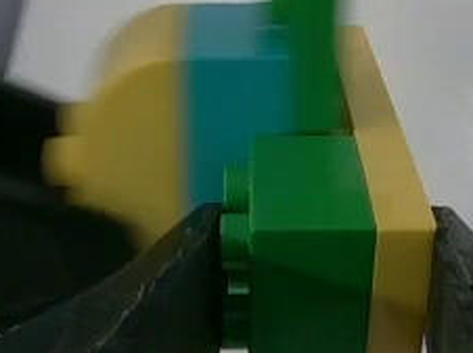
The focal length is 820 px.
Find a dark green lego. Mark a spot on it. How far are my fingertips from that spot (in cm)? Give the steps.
Where the fingertips would meet: pixel (326, 225), depth ≈ 14.9 cm
Dark green lego: pixel (300, 226), depth ≈ 12.8 cm
Ahead = object depth - fingertip depth = 12.8 - 14.9 = -2.1 cm
Right of the fingertips ≈ -0.3 cm
Down from the fingertips ≈ -0.2 cm
Total distance = √(ahead² + right² + down²) = √((-2.1)² + (-0.3)² + (-0.2)²) = 2.1 cm
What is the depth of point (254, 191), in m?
0.135
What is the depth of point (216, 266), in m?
0.129
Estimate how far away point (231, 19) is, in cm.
15.7
